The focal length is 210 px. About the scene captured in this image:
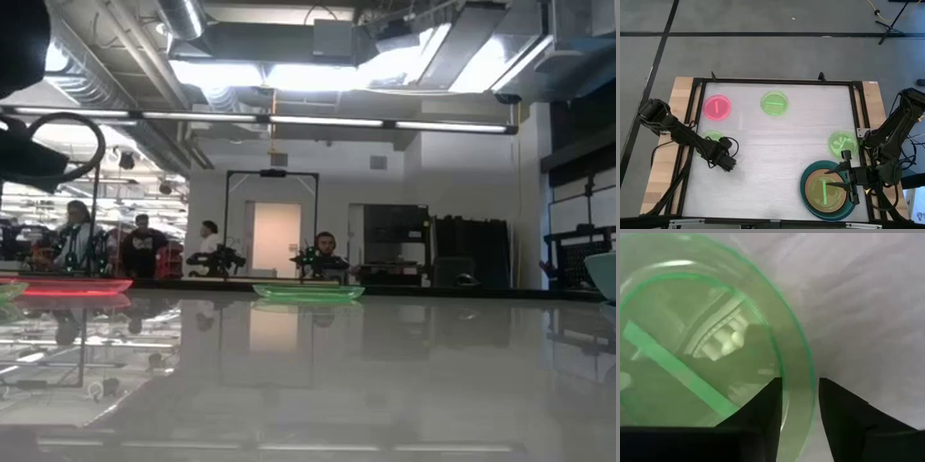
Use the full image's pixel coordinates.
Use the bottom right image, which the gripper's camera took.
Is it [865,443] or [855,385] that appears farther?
[855,385]

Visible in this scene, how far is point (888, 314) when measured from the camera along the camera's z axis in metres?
0.100

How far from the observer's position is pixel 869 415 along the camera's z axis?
0.064 meters

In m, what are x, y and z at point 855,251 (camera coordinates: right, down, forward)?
(0.040, -0.046, 0.098)

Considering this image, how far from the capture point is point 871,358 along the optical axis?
0.107 metres

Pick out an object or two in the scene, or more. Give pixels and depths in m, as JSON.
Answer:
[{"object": "small neon-green plate", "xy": [690, 347], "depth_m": 0.130}]

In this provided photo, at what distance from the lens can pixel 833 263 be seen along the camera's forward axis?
0.331ft

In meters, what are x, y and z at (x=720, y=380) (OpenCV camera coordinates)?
(-0.033, 0.021, 0.130)

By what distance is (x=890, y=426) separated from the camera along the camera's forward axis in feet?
0.188

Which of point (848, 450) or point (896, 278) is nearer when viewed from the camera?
point (848, 450)

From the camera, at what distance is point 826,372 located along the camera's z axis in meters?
0.115

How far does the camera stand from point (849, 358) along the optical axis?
0.360ft

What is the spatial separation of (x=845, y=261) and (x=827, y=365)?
0.054 m

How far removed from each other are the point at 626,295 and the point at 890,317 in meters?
0.157

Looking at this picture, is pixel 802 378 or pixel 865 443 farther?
pixel 802 378

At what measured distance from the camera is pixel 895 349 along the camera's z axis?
103mm

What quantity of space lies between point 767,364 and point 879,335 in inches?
2.46
